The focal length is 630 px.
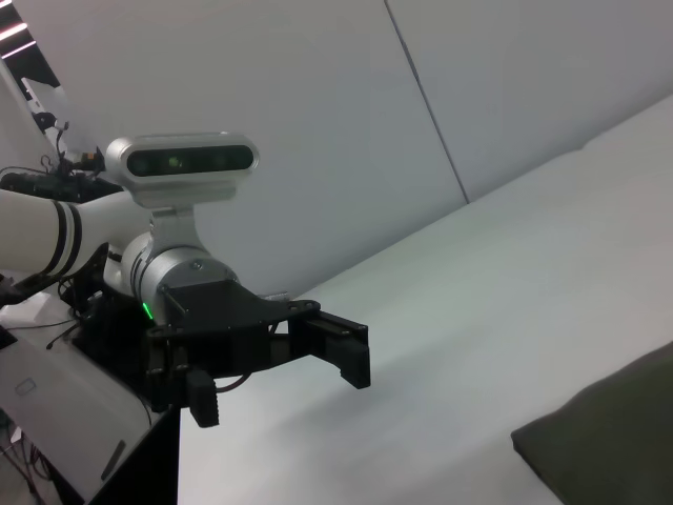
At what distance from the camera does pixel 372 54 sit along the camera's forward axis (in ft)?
2.685

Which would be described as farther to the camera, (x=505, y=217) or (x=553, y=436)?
(x=505, y=217)

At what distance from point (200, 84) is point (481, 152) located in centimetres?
38.2

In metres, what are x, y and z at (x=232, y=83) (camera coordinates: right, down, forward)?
(-0.136, -0.213, 0.796)

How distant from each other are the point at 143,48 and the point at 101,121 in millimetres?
101

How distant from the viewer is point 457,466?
0.405 m

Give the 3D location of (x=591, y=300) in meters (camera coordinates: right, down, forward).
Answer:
(0.198, 0.036, 0.510)

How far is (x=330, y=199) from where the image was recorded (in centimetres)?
85.7

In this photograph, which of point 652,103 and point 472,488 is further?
point 652,103

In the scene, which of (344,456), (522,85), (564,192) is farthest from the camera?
(522,85)

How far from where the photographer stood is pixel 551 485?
14.07 inches

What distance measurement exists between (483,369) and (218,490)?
22.9cm

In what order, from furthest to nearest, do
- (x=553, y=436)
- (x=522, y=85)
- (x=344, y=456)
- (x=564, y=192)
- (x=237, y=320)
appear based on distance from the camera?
1. (x=522, y=85)
2. (x=564, y=192)
3. (x=344, y=456)
4. (x=553, y=436)
5. (x=237, y=320)

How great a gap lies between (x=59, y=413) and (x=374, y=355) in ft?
3.399

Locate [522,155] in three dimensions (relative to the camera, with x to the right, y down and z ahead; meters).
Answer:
(0.250, -0.139, 0.889)

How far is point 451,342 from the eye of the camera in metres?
0.552

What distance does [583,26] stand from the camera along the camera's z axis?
86.0 cm

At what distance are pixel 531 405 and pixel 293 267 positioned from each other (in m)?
0.490

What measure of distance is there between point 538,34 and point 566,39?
40 millimetres

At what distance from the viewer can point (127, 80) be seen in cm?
77.2

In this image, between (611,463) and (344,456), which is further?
(344,456)

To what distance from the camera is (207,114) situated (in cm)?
79.9

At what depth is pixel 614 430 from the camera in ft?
1.218
